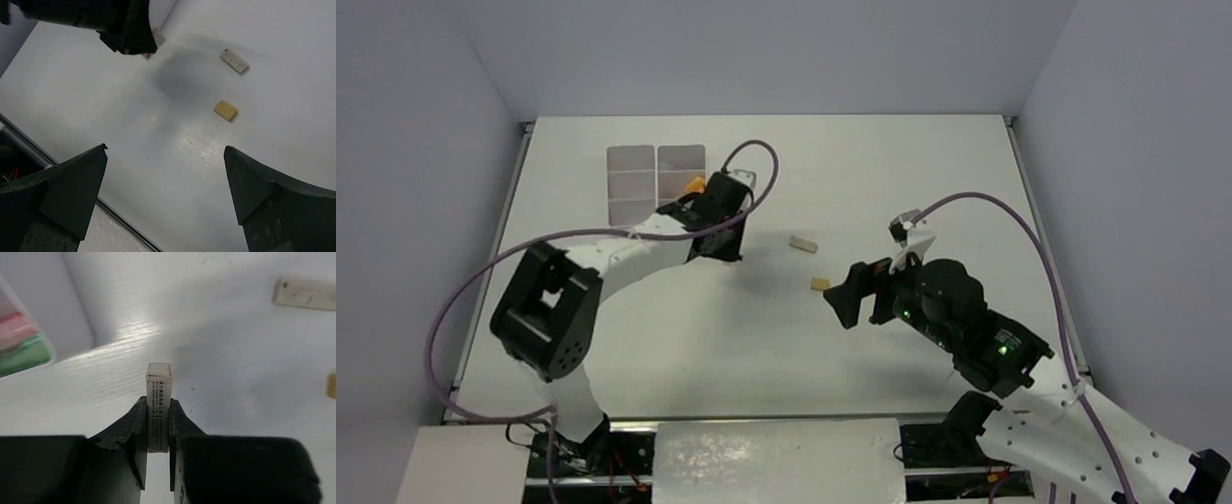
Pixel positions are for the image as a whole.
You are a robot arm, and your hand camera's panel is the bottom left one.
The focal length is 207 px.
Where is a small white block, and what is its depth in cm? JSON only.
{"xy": [159, 381], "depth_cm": 12.4}
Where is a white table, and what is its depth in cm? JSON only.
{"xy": [236, 383], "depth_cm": 19.5}
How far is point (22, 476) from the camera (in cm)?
3.0
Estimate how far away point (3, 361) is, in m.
0.175
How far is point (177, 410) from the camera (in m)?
0.114
